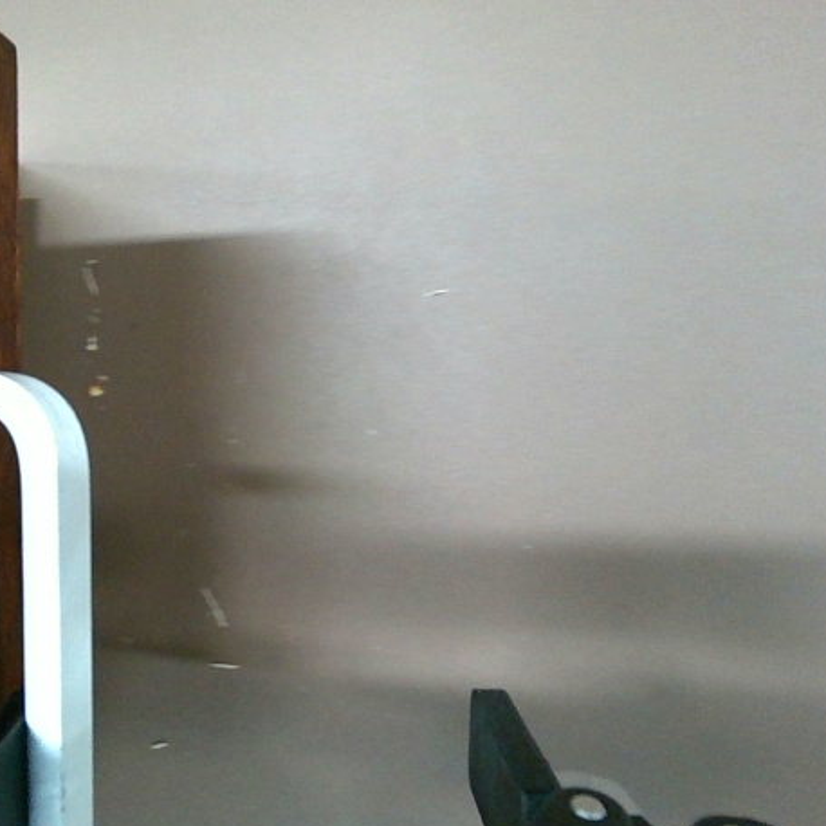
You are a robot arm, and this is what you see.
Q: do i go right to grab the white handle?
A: no
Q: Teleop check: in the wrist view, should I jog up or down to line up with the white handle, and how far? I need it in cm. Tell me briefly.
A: Around 7 centimeters up, I think.
